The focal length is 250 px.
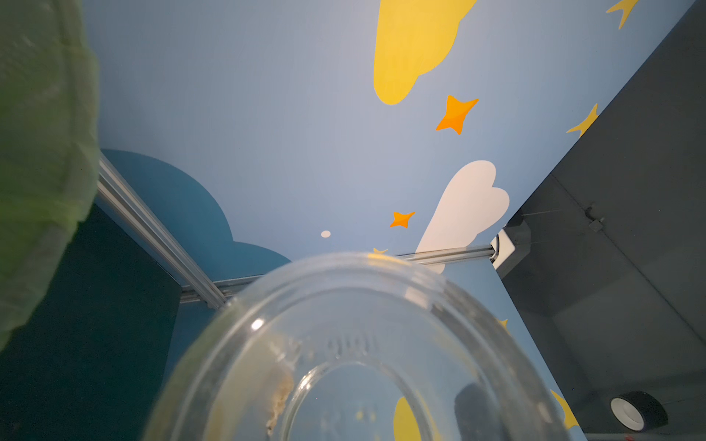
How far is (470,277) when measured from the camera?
2.441 feet

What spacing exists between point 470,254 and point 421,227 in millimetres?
245

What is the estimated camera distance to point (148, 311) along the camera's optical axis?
20.46 inches

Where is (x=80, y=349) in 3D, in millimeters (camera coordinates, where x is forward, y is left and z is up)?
(374, 407, -159)

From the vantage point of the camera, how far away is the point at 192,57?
0.949ft

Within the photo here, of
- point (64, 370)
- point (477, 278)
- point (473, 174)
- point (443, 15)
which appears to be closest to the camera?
point (443, 15)

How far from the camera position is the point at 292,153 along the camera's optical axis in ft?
1.333

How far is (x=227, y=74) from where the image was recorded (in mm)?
307

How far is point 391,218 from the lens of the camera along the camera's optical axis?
58.5cm

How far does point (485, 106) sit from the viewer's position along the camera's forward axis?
402mm

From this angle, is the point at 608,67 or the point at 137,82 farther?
the point at 608,67

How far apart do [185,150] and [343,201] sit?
0.921 ft

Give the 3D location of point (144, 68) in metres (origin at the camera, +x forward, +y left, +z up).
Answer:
(0.291, 0.240, 0.186)

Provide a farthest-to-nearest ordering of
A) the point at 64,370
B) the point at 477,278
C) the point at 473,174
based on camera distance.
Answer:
1. the point at 477,278
2. the point at 473,174
3. the point at 64,370

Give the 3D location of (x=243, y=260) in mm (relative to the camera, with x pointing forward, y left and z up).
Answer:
(615, 261, -55)

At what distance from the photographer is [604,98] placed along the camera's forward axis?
1.395 ft

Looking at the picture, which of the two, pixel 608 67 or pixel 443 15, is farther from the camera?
pixel 608 67

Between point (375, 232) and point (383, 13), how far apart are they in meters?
0.406

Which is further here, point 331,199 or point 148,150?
point 331,199

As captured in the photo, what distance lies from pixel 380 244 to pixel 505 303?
15.73 inches

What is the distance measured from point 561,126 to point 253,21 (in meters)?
0.534

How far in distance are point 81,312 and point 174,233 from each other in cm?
18.5

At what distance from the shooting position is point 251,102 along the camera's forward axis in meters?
0.336
